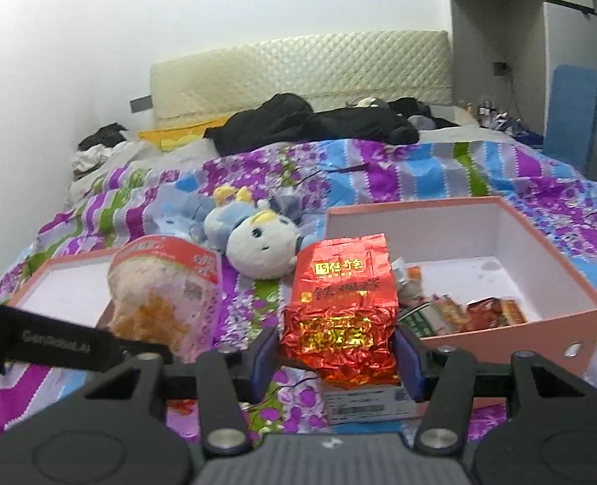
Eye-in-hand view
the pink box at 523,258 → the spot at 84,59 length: 102 inches
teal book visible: Nope
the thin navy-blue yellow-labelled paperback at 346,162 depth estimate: Not found
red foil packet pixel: 339,306
